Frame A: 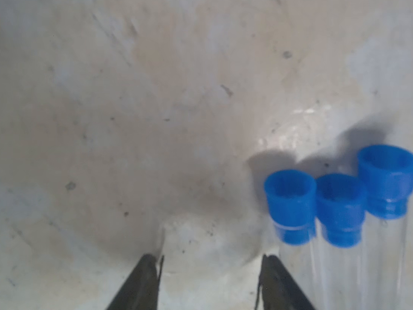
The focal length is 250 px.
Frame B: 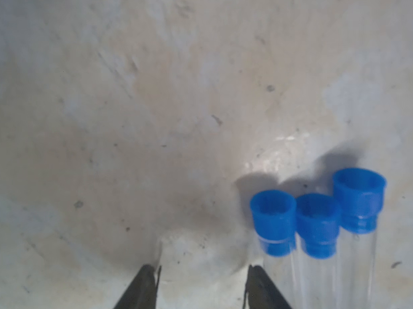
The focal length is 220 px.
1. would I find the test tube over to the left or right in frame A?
right
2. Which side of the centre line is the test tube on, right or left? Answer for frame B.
right
